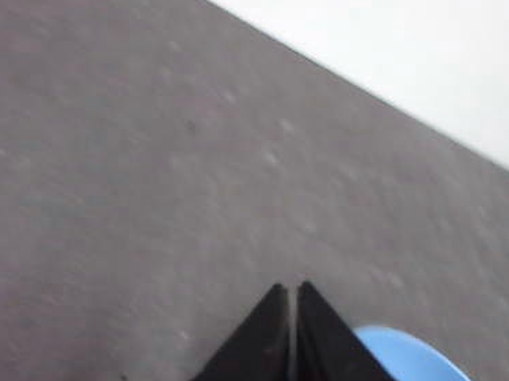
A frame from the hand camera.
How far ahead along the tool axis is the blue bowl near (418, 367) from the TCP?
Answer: 20.3 cm
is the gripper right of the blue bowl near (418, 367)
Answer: no
